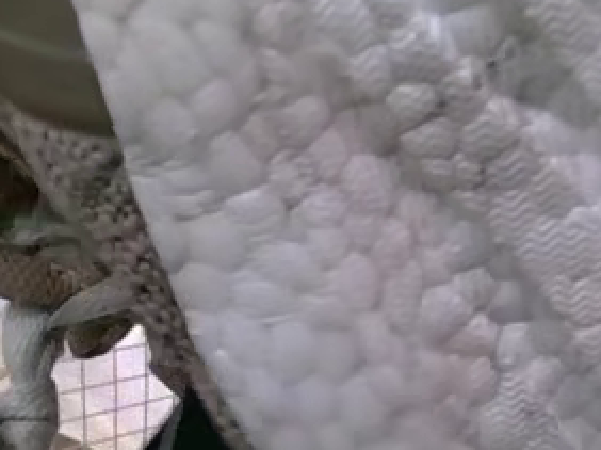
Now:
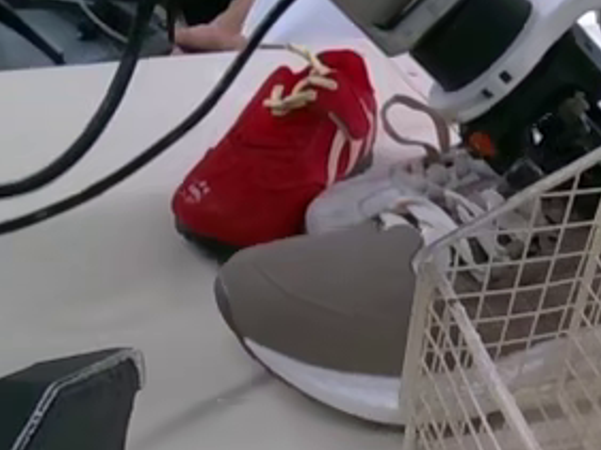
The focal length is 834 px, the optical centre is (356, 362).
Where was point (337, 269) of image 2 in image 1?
out of view
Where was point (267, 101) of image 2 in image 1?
out of view
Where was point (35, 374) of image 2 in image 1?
on the gripper
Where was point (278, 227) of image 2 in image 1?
out of view
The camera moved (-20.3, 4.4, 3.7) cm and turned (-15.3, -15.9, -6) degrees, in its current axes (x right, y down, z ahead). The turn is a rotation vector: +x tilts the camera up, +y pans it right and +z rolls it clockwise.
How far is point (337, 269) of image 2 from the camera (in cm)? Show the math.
Match in image 1: out of view, so can't triangulate
Depth by eye ~ 33.5 cm
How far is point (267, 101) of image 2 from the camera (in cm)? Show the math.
Match in image 1: out of view, so can't triangulate
Depth by eye ~ 44.1 cm
